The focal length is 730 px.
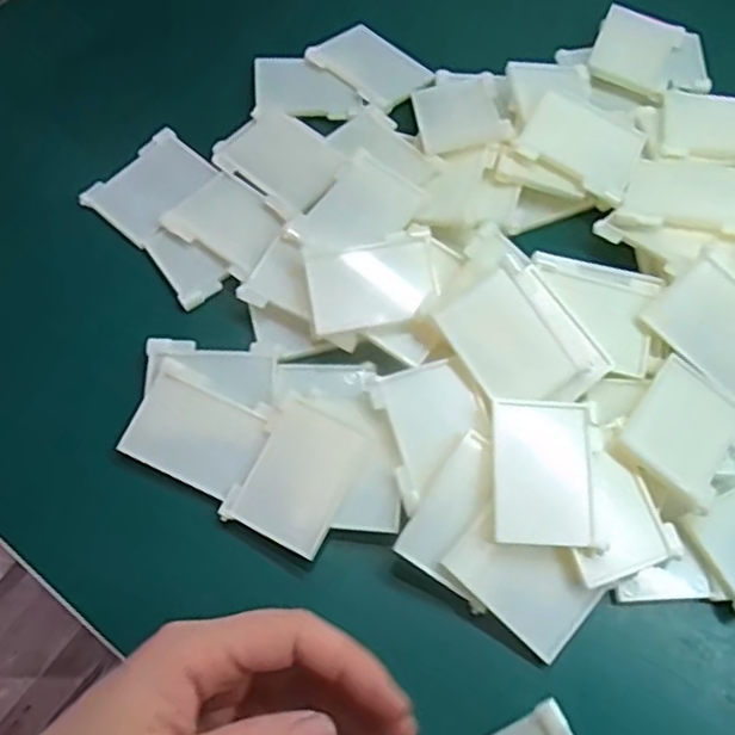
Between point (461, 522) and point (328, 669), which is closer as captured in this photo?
point (328, 669)

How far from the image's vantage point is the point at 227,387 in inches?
14.06

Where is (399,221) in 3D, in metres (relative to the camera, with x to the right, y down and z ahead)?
(0.017, -0.076, 0.381)

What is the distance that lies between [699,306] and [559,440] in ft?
0.334

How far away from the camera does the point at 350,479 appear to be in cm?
33.3

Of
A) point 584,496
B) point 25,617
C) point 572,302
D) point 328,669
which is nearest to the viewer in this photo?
point 328,669

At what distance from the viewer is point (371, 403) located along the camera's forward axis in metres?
0.341

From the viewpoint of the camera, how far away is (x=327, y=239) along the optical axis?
0.372m

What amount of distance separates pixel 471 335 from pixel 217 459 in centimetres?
13.2

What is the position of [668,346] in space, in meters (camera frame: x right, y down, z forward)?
(0.149, -0.010, 0.360)

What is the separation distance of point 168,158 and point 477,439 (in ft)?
0.791

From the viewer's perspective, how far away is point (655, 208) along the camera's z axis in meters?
0.384

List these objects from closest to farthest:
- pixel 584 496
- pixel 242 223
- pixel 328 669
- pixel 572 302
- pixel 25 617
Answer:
pixel 328 669 → pixel 584 496 → pixel 572 302 → pixel 242 223 → pixel 25 617

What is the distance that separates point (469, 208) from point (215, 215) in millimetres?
138

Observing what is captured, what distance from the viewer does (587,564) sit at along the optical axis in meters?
0.314

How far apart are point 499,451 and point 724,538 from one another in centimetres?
11.0

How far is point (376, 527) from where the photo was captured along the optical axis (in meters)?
0.328

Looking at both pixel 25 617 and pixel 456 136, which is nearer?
pixel 456 136

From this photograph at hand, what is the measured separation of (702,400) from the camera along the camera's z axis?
1.136 ft

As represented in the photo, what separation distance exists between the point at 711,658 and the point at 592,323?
6.20 inches

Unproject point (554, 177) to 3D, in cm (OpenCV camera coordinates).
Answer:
(10.1, -10.3, 39.6)

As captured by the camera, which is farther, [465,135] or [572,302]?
[465,135]

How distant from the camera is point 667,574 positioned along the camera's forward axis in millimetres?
329
